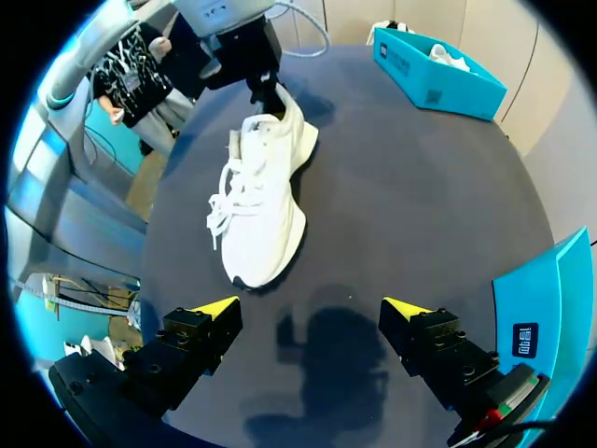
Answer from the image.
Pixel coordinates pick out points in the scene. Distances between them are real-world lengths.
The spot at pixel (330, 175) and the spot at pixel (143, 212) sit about 1953mm from each other.
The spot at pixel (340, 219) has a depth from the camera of 277mm.
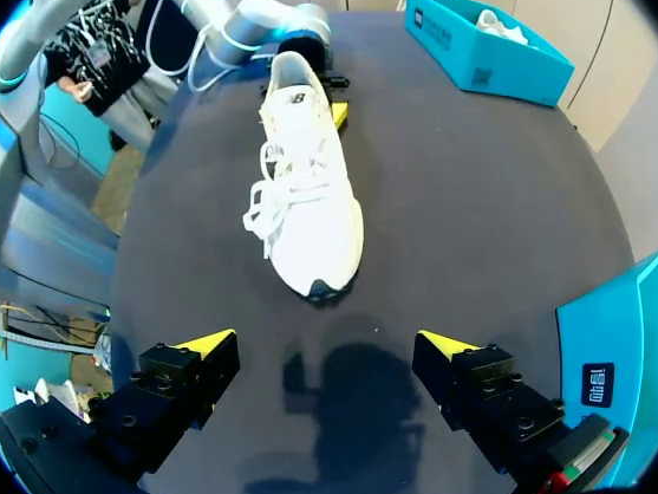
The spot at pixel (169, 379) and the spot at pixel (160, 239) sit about 319mm from each other.
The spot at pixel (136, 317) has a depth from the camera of 267mm.
